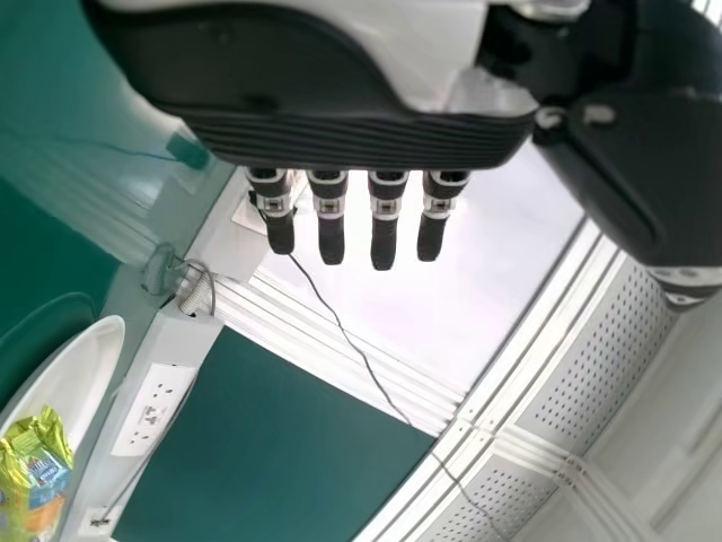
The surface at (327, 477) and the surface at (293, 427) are 5.3 inches apart.
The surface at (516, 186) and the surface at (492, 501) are 26.6 inches apart.
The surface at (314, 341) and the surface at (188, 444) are 12.3 inches apart.
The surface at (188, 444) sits 28.6 inches from the camera.
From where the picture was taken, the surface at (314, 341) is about 28.8 inches away.
